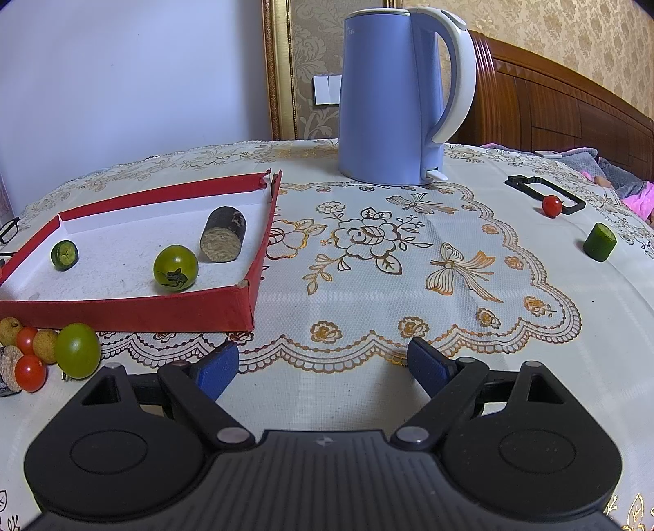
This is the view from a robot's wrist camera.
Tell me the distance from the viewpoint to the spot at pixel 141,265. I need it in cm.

About 23.9 cm from the camera.

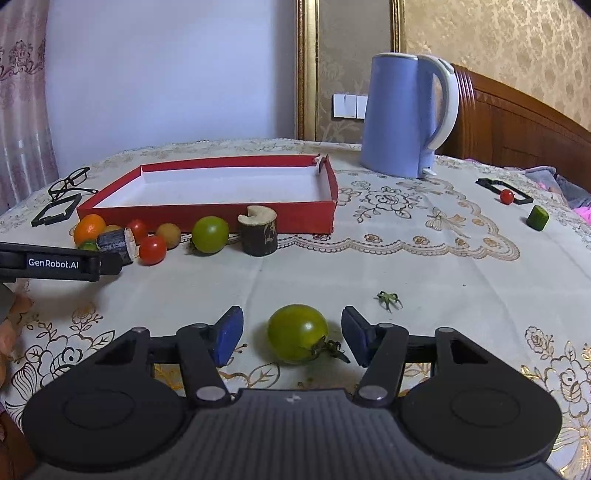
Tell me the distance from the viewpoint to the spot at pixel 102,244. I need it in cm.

About 20.7 cm from the camera.

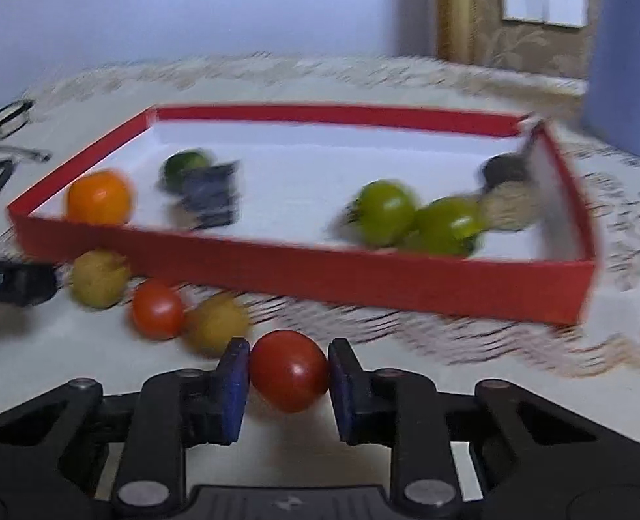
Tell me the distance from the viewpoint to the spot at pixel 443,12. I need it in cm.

About 80.1 cm from the camera.

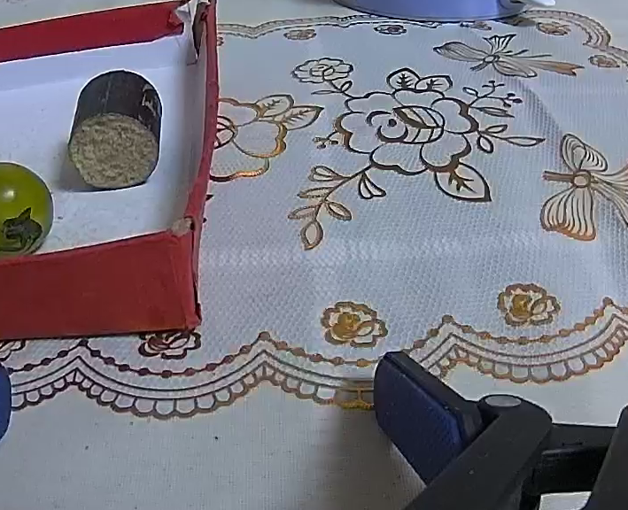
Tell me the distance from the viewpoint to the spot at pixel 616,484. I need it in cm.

About 7.5 cm from the camera.

